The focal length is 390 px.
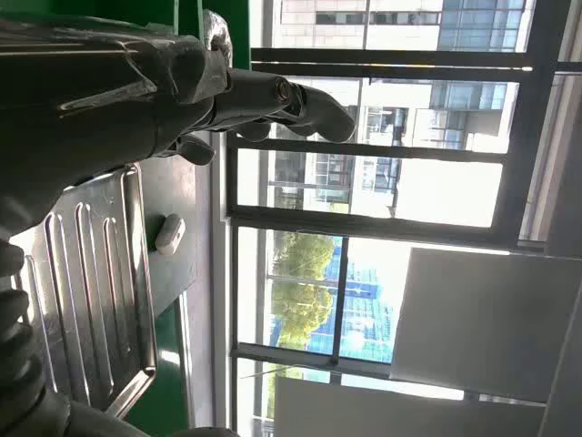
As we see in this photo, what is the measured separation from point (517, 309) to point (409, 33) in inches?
59.07

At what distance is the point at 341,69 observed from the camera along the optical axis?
201.6 centimetres

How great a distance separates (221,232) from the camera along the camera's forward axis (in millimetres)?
2306

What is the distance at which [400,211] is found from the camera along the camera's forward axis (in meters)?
2.12

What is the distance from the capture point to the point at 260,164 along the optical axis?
225.9 centimetres

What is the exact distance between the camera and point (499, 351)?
2.08 meters

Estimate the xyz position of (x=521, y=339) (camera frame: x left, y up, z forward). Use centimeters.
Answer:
(-120.4, -63.1, 205.1)

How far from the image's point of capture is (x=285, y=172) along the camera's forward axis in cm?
223.5

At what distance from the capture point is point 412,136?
2.03 metres

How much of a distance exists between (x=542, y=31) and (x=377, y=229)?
116.2cm

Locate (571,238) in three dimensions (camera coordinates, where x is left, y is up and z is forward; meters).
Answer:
(-1.349, -0.095, 1.894)

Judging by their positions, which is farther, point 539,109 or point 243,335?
point 243,335

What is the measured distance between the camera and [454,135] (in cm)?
197.6

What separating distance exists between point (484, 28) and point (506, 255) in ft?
3.61

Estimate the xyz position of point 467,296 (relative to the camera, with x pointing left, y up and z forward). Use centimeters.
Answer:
(-92.4, -40.8, 205.6)

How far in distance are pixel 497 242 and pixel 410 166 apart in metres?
0.58

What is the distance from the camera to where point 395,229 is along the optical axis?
6.908 feet

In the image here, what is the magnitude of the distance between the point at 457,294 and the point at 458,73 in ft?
3.63

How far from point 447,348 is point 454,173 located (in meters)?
0.94
